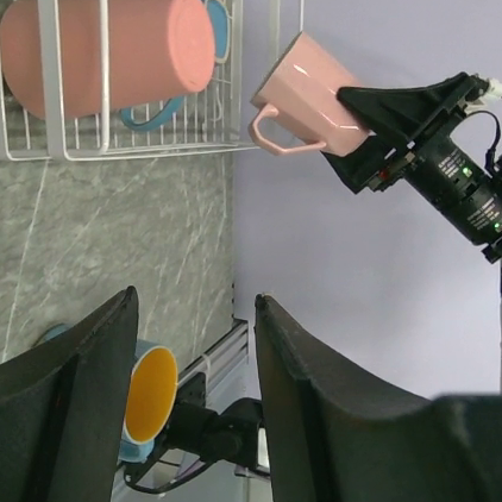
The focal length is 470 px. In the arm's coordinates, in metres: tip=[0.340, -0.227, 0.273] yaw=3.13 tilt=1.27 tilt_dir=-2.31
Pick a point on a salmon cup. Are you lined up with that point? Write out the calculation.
Salmon cup: at (110, 48)
Spot straight below the gripper: left of the image
Gap right in the image ≈ 0.102 m
Gap up in the image ≈ 0.123 m
Image right, in the arm's axes = (cos(yaw), sin(yaw)) = (cos(3.13), sin(3.13)) = (-1.000, 0.012)
Image up, in the arm's axes = (-sin(yaw), cos(yaw)) = (-0.012, -1.000)
Move = gap right × image right + gap up × image up = 0.102 × (-1.000, 0.012) + 0.123 × (-0.012, -1.000) = (-0.103, -0.122) m
New position = tip + move = (0.340, -0.227) + (-0.103, -0.122) = (0.237, -0.349) m
Distance to move = √((-0.103)² + (-0.122)²) = 0.160 m
Lined up (within 0.02 m)? 0.160 ≥ 0.02, so no
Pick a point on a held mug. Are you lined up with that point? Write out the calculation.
Held mug: at (311, 95)
Spot straight below the gripper: left of the image
Gap right in the image ≈ 0.305 m
Gap up in the image ≈ 0.132 m
Image right, in the arm's axes = (cos(yaw), sin(yaw)) = (cos(3.13), sin(3.13)) = (-1.000, 0.012)
Image up, in the arm's axes = (-sin(yaw), cos(yaw)) = (-0.012, -1.000)
Move = gap right × image right + gap up × image up = 0.305 × (-1.000, 0.012) + 0.132 × (-0.012, -1.000) = (-0.307, -0.128) m
New position = tip + move = (0.340, -0.227) + (-0.307, -0.128) = (0.033, -0.355) m
Distance to move = √((-0.307)² + (-0.128)²) = 0.333 m
Lined up (within 0.02 m)? 0.333 ≥ 0.02, so no
